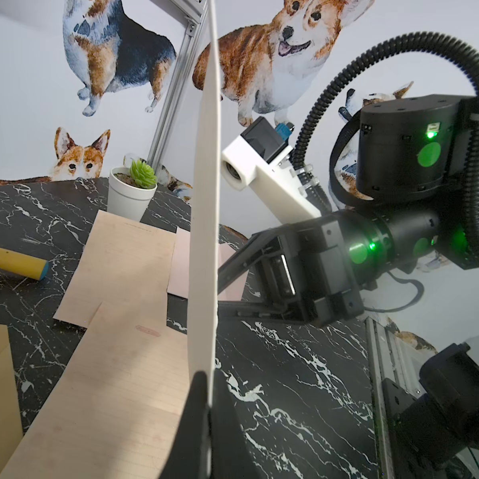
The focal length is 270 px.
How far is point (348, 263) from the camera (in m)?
0.162
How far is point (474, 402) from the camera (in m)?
0.305
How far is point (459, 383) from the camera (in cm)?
32.4
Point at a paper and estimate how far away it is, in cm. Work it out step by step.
Position in the image: (124, 266)
Edges: (78, 264), (166, 291)
Apparent size = √((166 - 78)² + (291 - 264)²) = 92 px
True size ≈ 13.6 cm
Distance from the camera = focal length · true size / apparent size = 270 · 13.6 / 92 = 39.9 cm
